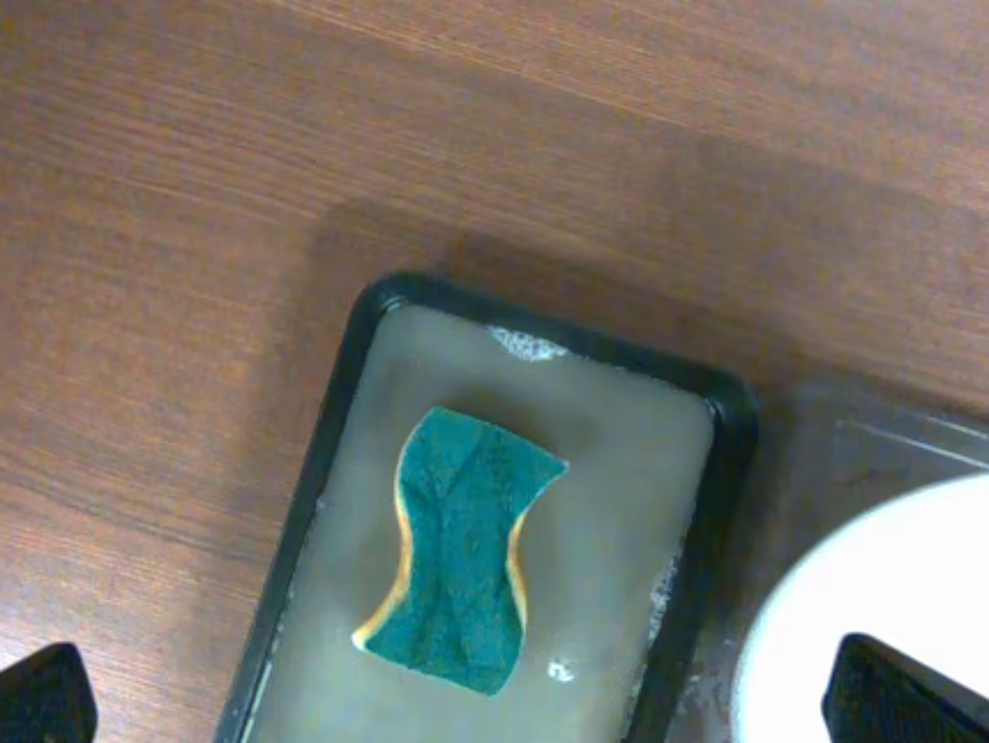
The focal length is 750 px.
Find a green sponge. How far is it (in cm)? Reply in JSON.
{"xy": [446, 626], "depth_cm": 32.7}
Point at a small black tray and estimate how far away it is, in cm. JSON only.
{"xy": [409, 289], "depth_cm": 36.0}
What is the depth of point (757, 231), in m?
0.38
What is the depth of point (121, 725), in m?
0.35
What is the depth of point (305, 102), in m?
0.38
